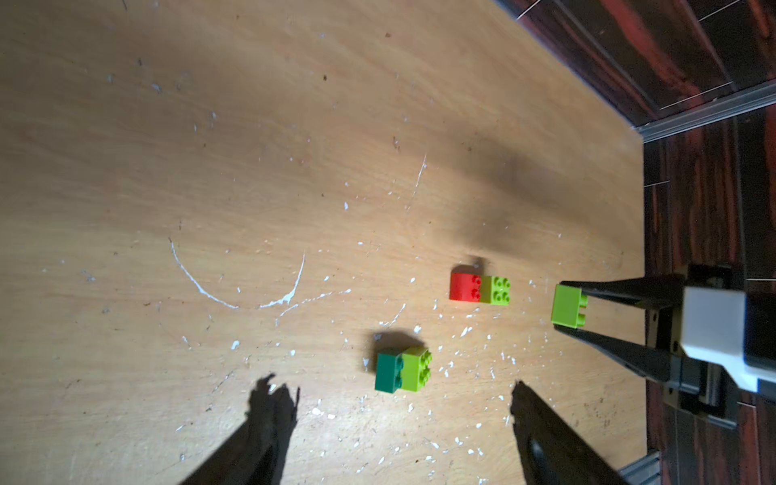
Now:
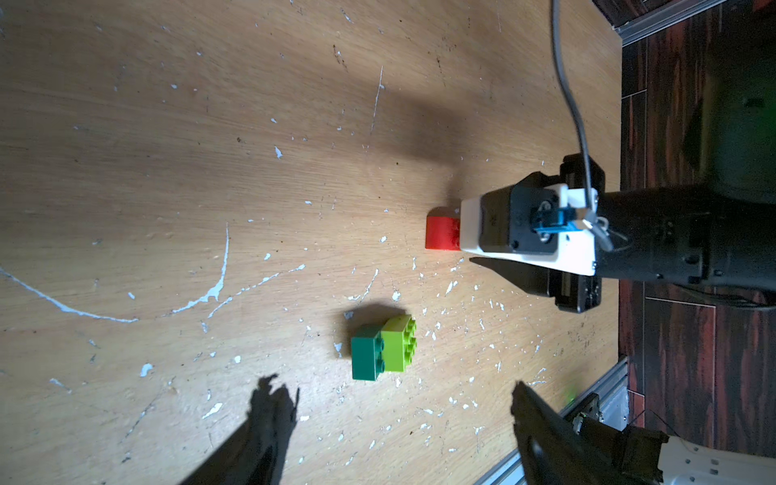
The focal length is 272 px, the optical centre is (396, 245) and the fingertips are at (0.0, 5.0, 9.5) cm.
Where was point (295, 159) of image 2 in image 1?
[356, 211]
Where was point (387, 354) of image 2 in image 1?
[405, 373]
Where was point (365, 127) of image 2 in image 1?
[408, 193]
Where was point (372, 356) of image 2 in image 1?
[392, 372]
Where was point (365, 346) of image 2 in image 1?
[389, 362]
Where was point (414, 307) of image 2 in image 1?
[431, 342]
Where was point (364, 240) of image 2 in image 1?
[397, 278]
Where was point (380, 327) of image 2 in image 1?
[401, 351]
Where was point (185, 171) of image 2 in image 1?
[287, 212]
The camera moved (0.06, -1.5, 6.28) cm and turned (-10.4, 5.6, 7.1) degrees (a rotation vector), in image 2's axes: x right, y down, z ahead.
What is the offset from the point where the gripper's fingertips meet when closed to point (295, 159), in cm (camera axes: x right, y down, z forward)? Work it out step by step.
Match in image 1: (356, 211)
Lens distortion: small
With the camera's turn undone = (356, 211) rotated by (10.4, -5.6, -7.1) degrees = (319, 165)
Parallax in x = 319 − 295 = 24 px
Pixels from centre = 319 − 396 = -77 px
Depth = (focal length × move right − pixels from centre × move ahead) ÷ parallax = (272 × 0.06 − (-77) × 6.28) ÷ 24 = (16.32 − (-483.56)) ÷ 24 = 499.88 ÷ 24 = 20.8 cm
Right of the camera ≈ -7.8 cm
Down from the camera ≈ -6.2 cm
Offset = (right, down, depth) − fingertips = (-7.8, -6.2, 20.8) − (0.0, 5.0, 9.5) = (-7.8, -11.2, 11.3) cm
Between the fingers? no
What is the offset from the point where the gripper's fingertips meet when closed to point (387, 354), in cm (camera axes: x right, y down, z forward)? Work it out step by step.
Match in image 1: (405, 373)
Lens distortion: small
With the camera's turn undone = (405, 373) rotated by (10.4, -5.6, -7.1) degrees = (390, 317)
Parallax in y = 317 − 354 = -37 px
Pixels from centre = 317 − 245 = 72 px
Depth = (focal length × move down − pixels from centre × move ahead) ÷ parallax = (272 × (-1.5) − 72 × 6.28) ÷ (-37) = (-408 − 452.16) ÷ (-37) = -860.16 ÷ (-37) = 23.2 cm
Right of the camera ≈ -0.8 cm
Down from the camera ≈ 8.7 cm
Offset = (right, down, depth) − fingertips = (-0.8, 8.7, 23.2) − (0.0, 5.0, 9.5) = (-0.8, 3.7, 13.7) cm
Between the fingers? no
